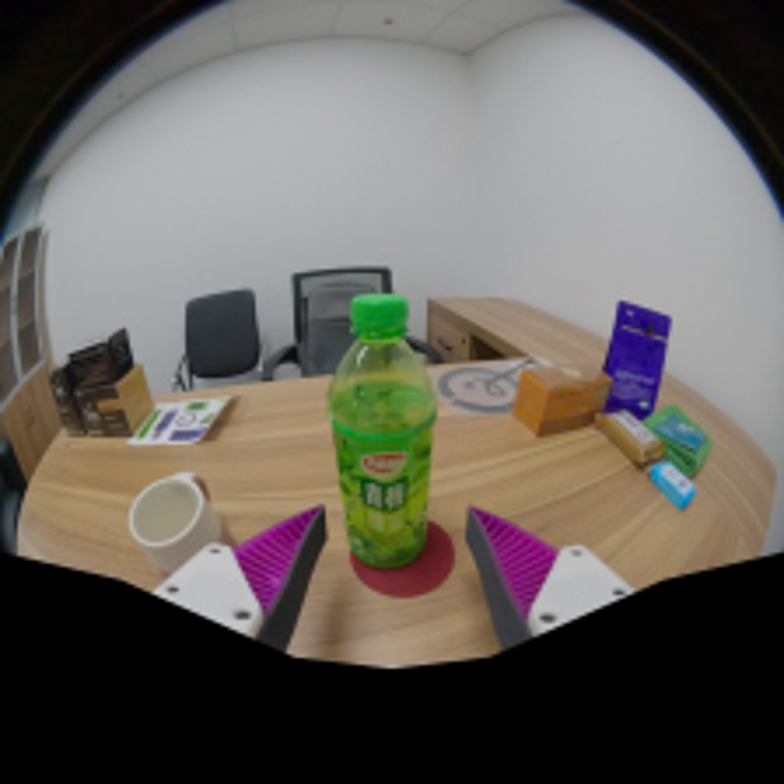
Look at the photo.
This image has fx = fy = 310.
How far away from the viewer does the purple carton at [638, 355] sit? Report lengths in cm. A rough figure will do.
38 centimetres
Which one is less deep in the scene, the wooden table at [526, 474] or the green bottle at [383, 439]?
the green bottle
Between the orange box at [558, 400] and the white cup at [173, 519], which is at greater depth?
the orange box
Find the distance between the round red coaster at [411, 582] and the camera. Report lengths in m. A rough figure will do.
0.20 metres
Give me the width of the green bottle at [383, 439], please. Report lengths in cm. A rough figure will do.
5 centimetres
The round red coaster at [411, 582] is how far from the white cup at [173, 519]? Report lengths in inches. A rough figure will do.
8 inches
